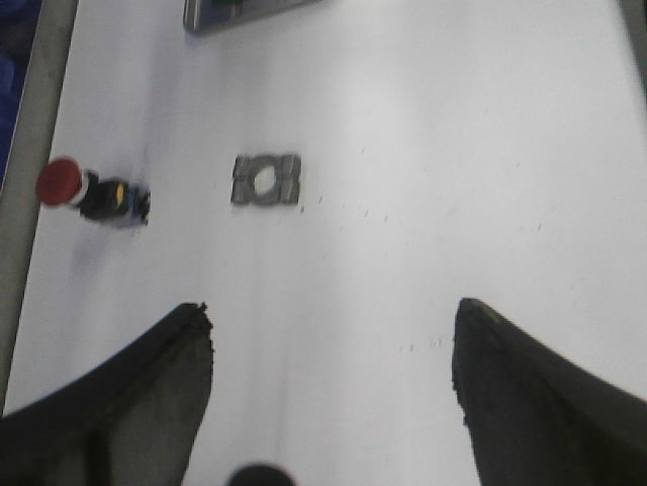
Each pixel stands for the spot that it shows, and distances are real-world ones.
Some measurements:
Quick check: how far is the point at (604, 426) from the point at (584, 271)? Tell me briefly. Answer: Looks like 23cm.
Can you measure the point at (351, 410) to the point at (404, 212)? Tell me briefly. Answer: It's about 13cm.
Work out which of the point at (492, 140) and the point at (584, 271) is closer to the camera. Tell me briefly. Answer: Should be the point at (584, 271).
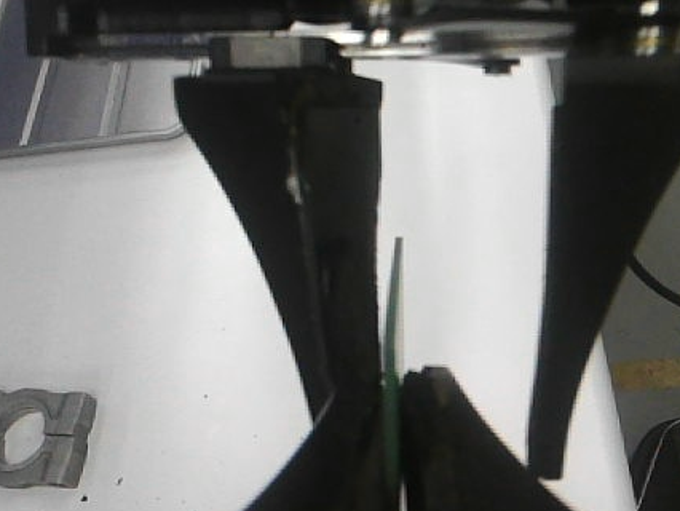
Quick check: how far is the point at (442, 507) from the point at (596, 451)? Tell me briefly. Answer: Looks like 23cm.
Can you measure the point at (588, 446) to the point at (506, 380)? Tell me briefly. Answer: It's about 4cm.
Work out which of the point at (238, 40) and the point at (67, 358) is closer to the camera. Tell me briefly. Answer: Should be the point at (238, 40).
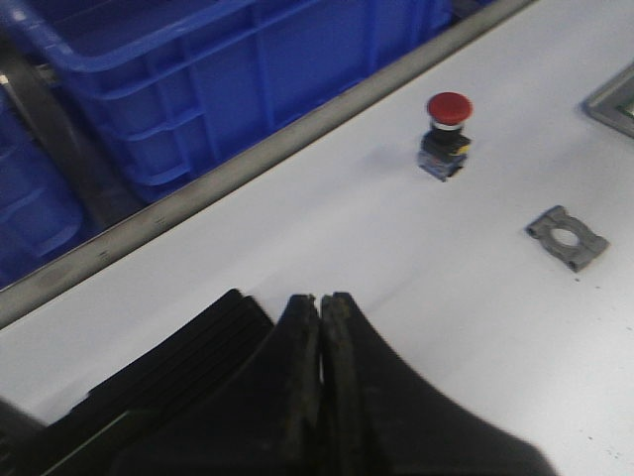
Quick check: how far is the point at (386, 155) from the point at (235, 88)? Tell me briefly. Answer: Looks like 17cm.
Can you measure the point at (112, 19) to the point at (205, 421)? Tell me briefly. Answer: It's about 66cm.
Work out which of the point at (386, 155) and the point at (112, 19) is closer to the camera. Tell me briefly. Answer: Should be the point at (386, 155).
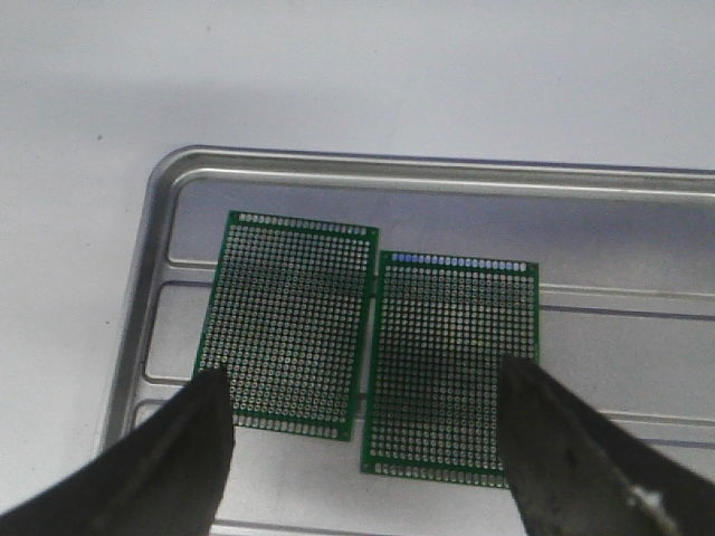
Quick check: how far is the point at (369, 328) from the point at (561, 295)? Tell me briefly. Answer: Looks like 7cm.
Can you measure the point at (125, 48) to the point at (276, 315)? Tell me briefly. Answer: It's about 14cm.
